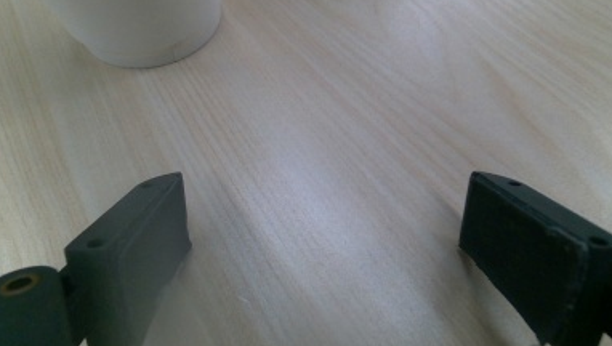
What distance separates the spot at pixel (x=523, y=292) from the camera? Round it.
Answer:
7 centimetres
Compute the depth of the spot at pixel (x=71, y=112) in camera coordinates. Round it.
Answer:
13 centimetres
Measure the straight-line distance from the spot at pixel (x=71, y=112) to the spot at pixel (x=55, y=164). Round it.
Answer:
2 centimetres
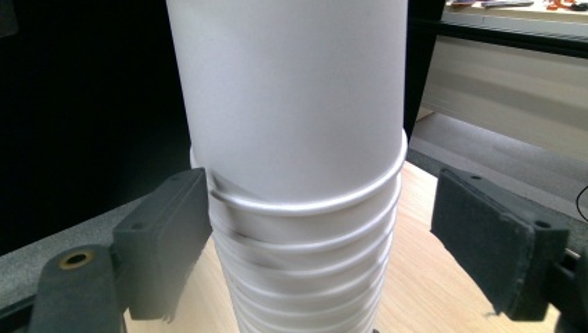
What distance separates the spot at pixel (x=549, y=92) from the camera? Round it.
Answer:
111 centimetres
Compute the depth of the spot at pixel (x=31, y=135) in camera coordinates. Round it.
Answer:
103 centimetres
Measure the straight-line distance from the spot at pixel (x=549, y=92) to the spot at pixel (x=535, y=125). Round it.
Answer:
13 centimetres
